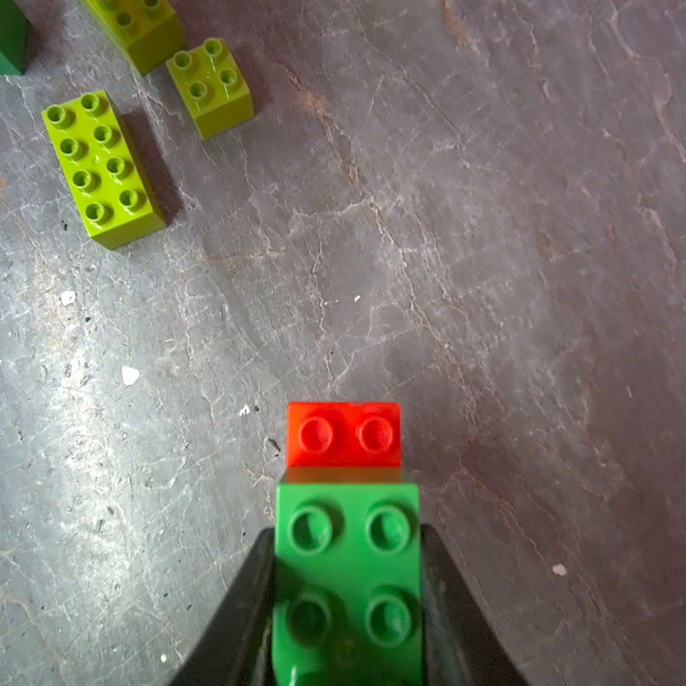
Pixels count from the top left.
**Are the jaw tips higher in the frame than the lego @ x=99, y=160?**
No.

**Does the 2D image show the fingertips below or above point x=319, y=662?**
The fingertips appear above point x=319, y=662 in the 2D image.

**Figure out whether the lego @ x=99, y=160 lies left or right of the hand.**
It's left for the lego @ x=99, y=160.

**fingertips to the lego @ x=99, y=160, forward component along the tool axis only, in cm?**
It's 13.6 centimetres.

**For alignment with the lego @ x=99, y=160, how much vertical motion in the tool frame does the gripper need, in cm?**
Nudge it 7.5 centimetres up.

